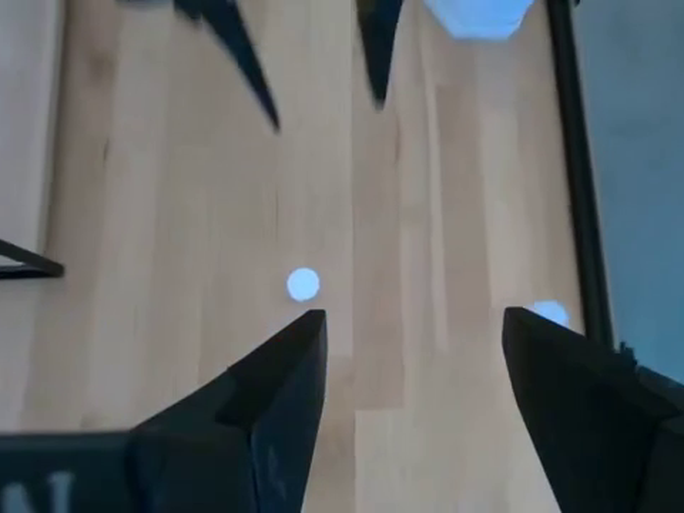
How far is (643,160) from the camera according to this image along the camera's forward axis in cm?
152.7

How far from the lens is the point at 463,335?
1.488ft

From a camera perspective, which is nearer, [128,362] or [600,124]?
[128,362]

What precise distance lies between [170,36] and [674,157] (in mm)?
1733

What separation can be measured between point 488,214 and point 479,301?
95 millimetres

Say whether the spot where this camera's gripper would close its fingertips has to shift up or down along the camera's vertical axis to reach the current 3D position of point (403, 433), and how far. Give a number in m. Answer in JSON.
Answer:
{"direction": "down", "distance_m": 0.149}

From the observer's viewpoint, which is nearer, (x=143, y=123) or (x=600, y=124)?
(x=143, y=123)

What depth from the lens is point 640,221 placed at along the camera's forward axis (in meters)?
1.477

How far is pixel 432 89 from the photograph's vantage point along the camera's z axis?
50.8cm

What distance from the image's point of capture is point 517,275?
0.472 meters

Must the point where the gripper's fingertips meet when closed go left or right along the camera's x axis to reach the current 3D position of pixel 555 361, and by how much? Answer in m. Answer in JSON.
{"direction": "right", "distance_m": 0.020}

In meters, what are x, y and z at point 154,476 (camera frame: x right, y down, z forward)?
(-0.015, 0.018, 0.038)

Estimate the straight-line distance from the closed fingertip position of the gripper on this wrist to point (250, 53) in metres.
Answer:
0.193

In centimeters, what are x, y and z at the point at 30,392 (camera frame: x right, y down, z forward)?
(-26.6, 11.6, 40.8)

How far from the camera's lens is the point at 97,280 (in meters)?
0.433

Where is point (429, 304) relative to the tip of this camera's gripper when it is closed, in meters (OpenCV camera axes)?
(0.070, 0.030, 0.349)

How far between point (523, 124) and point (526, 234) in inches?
5.13

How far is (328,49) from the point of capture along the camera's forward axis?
0.505 meters

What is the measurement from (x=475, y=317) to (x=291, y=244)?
7.81 inches

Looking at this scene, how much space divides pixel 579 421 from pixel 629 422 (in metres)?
0.013

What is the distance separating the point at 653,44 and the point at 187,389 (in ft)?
6.630

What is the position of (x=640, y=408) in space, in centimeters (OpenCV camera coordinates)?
(4.0, 2.1, 5.9)

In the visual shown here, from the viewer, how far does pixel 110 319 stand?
427mm

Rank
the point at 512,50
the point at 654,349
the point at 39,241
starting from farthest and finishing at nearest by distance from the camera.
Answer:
the point at 654,349
the point at 512,50
the point at 39,241

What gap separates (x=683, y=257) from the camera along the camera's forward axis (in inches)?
57.74

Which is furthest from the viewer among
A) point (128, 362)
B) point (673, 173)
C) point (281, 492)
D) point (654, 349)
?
point (673, 173)

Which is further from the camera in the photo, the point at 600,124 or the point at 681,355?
the point at 600,124
